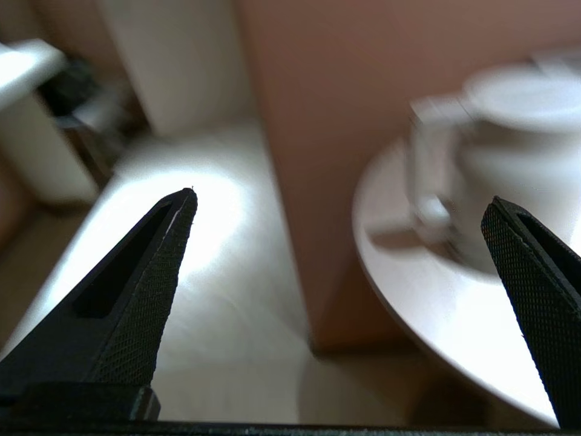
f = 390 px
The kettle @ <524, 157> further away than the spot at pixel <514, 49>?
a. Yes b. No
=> b
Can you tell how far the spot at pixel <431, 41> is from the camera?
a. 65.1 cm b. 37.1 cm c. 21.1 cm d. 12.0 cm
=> a
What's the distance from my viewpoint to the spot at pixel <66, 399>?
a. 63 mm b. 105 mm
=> a
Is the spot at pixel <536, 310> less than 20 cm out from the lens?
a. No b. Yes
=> b
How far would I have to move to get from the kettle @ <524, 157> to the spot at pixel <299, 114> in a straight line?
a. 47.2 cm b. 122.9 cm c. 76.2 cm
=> a
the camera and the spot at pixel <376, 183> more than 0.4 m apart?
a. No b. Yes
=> b
